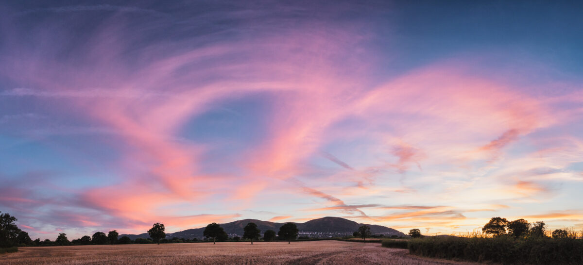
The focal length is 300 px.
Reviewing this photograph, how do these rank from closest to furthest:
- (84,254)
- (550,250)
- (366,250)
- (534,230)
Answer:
(550,250) < (534,230) < (84,254) < (366,250)

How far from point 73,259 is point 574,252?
5164 cm

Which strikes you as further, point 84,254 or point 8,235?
point 8,235

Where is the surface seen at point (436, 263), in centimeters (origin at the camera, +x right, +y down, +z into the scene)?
(1539, 1395, 3156)

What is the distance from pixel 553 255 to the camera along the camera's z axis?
2442cm

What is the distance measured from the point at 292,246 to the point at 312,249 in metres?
19.6

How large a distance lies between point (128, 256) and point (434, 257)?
4269 cm

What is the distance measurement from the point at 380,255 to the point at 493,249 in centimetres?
1622

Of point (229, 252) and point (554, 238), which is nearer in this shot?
point (554, 238)

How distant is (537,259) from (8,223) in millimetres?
93115

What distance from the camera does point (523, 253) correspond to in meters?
26.4

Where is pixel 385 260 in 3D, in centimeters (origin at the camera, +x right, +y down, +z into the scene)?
(1050, 1436, 3322)

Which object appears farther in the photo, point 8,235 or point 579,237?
point 8,235

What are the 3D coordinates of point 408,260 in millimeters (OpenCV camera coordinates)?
(13761, 15014, 34875)

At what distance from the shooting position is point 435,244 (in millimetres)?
40219

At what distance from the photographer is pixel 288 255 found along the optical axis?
4112cm

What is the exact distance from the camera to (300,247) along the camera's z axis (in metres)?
68.0

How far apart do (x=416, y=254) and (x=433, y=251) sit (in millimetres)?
5669

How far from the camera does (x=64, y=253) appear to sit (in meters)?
53.3

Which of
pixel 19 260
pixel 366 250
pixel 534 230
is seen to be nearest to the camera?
pixel 534 230

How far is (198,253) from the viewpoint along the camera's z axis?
48.3 m

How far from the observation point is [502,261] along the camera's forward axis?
2831 centimetres

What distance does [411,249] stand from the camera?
4791 cm
